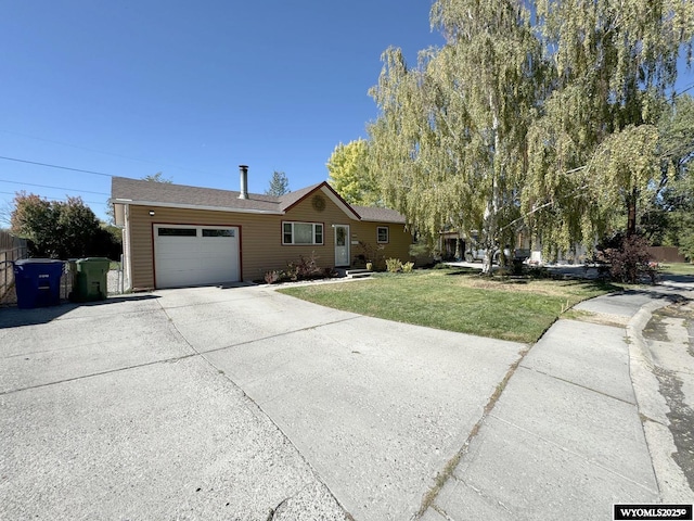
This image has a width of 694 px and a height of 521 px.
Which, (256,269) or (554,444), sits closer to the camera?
(554,444)

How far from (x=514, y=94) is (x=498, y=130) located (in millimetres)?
1058

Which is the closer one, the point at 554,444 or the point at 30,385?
the point at 554,444

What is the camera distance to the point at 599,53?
8.36m

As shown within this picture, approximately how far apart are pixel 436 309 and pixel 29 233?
2470 centimetres

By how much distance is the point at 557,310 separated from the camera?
20.1 ft

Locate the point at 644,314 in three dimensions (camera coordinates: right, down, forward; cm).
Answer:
(624, 112, 604)

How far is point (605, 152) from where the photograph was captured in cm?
736

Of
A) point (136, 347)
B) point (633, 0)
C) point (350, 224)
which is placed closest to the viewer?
point (136, 347)

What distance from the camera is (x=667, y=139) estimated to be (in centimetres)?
1603

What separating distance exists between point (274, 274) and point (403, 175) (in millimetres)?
6556

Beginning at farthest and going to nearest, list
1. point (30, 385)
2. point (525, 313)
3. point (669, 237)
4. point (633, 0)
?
point (669, 237) > point (633, 0) > point (525, 313) > point (30, 385)

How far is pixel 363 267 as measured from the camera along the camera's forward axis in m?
15.2

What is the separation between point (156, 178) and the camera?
121ft

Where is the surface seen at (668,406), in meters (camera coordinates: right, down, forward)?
(3.02, 1.37, 2.71)

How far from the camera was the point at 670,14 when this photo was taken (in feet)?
24.5

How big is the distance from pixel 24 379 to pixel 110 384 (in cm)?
104

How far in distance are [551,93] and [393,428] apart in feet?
37.8

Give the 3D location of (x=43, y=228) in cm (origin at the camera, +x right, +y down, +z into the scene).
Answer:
(-1896, -200, 1803)

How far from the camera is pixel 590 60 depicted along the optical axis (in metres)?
8.36

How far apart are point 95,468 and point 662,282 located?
15.8m

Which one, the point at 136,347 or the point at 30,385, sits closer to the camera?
the point at 30,385

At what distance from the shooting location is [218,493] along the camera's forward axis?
1722 millimetres
